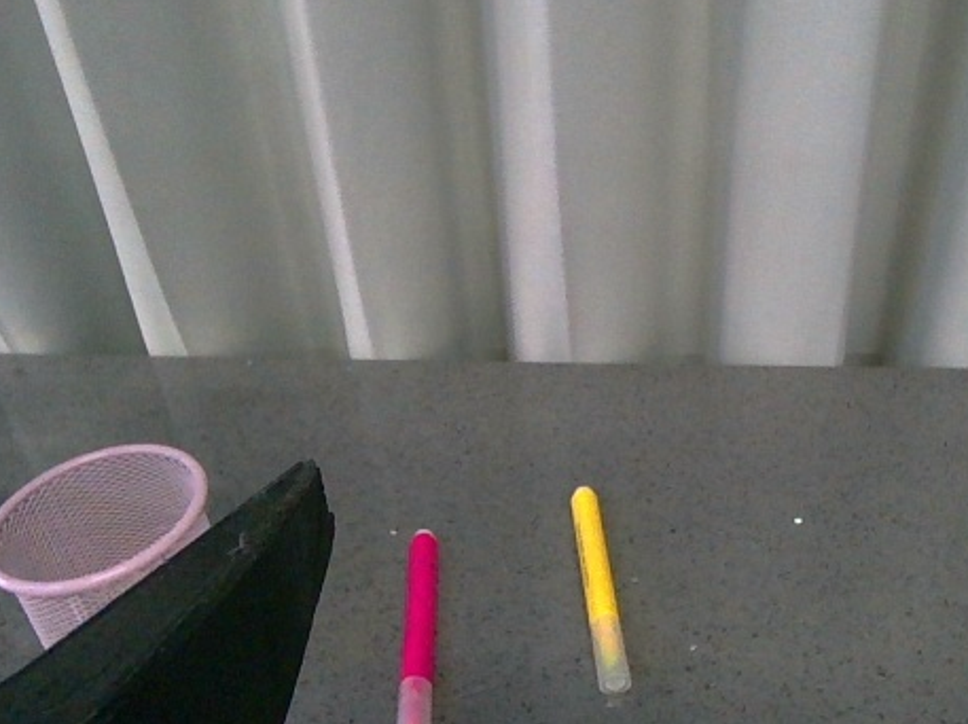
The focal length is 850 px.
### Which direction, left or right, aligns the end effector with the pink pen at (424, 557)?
Confirmed: left.

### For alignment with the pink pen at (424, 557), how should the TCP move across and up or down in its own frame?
Shift 0.101m to the left and 0.286m down.

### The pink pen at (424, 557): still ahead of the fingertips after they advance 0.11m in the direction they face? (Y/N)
Y

